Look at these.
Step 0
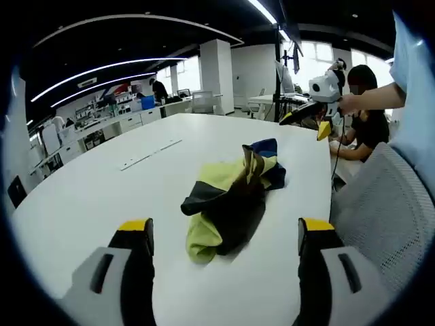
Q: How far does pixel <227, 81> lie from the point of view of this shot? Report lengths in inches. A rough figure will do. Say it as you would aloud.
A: One hundred sixty-two inches.
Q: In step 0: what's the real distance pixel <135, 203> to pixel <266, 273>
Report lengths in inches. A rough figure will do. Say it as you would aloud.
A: Twelve inches.
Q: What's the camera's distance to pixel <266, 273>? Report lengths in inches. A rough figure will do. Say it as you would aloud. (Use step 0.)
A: Six inches.
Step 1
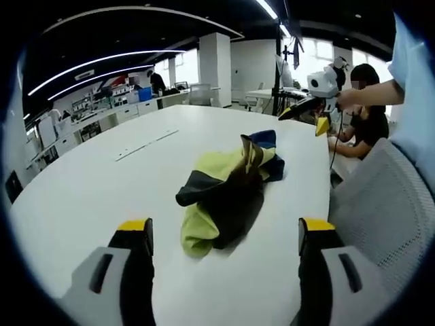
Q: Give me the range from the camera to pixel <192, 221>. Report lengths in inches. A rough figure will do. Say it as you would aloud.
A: Eight inches.
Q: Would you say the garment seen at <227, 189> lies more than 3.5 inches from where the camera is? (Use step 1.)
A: Yes.
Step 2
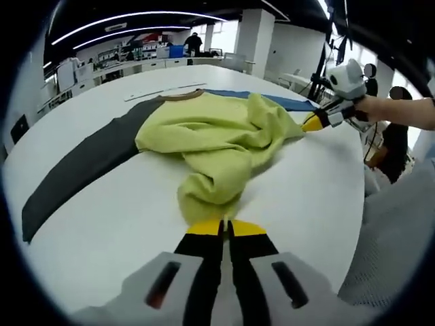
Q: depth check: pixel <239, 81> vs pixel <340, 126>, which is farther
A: Pixel <239, 81>.
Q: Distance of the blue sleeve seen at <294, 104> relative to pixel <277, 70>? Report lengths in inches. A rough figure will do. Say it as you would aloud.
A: One hundred eighty-nine inches.
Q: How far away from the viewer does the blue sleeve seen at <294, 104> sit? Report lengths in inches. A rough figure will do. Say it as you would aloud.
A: Seventeen inches.
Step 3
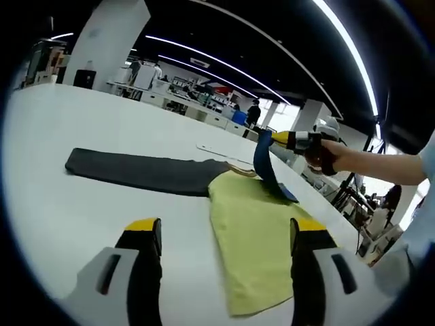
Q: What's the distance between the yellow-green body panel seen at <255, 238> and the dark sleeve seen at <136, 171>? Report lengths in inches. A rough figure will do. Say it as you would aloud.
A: Ten inches.
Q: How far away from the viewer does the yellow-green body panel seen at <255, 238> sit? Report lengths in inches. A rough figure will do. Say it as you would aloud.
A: Nine inches.
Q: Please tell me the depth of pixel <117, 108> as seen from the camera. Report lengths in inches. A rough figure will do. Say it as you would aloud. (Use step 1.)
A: Eighty-one inches.
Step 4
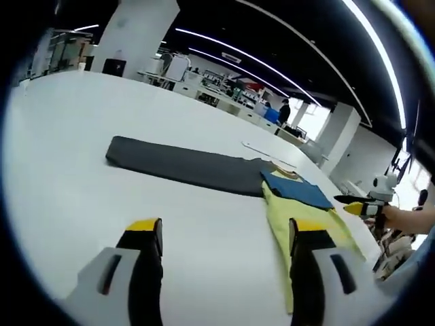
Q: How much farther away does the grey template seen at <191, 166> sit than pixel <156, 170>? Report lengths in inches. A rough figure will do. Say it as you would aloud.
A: Two inches.
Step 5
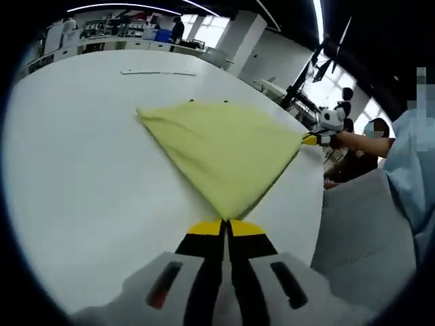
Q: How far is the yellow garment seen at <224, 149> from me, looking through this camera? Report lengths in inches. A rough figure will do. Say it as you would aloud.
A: Eight inches.
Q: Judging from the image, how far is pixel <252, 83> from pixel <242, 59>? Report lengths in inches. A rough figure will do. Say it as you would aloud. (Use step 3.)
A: Seventy-seven inches.
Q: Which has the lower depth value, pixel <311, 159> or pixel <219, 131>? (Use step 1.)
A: Pixel <311, 159>.
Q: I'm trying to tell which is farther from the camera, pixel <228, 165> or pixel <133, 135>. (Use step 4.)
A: Pixel <228, 165>.
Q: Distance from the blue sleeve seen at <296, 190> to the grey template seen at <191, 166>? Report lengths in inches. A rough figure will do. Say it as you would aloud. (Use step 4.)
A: Twelve inches.
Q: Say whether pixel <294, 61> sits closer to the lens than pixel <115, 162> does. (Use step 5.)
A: No.
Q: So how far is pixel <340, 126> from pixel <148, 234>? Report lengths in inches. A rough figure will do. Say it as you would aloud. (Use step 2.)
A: Twenty-four inches.
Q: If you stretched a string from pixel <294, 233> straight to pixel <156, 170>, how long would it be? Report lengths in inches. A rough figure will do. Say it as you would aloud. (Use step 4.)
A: Eight inches.
